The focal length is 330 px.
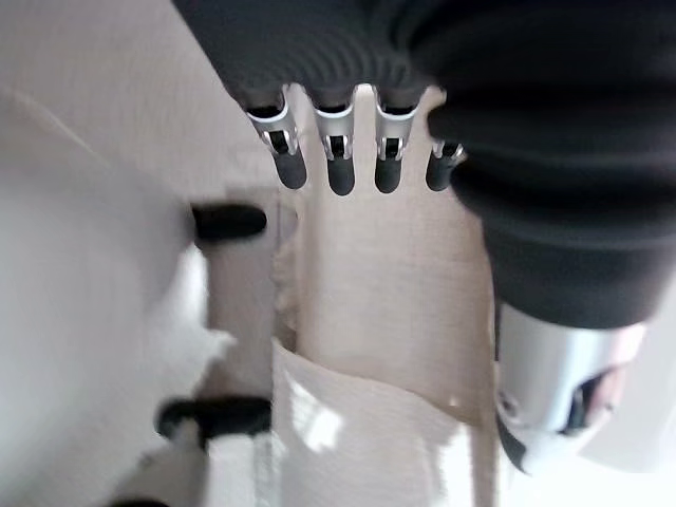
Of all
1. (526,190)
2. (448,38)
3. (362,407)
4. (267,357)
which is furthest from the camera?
(267,357)

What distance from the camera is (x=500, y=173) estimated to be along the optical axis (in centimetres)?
10.3

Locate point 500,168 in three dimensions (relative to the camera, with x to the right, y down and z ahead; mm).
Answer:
(47, -32, 102)

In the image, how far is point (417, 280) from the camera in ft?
1.27

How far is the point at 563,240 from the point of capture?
0.322 ft

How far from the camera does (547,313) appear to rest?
5.00 inches

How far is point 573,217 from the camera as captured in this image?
3.66 inches

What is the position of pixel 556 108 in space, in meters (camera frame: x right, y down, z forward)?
(0.049, -0.038, 0.077)

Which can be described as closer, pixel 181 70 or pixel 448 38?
pixel 448 38

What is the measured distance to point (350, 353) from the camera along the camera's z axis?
42.9 centimetres

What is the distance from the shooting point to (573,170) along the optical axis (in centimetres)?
8.5

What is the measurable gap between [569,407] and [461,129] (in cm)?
12.9

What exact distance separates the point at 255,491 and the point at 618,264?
61.1 cm

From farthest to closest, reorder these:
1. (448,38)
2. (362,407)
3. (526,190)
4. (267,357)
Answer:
(267,357)
(362,407)
(526,190)
(448,38)

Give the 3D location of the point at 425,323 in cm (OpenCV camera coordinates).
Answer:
(9.1, 5.9, 37.8)

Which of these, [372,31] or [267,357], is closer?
[372,31]

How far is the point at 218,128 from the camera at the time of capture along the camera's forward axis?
597 mm

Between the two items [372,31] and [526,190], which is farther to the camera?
[526,190]

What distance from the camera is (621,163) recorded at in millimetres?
77

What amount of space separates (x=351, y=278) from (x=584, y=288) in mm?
318

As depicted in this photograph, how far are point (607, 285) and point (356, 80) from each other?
0.10m

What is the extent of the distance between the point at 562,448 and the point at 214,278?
0.57 m
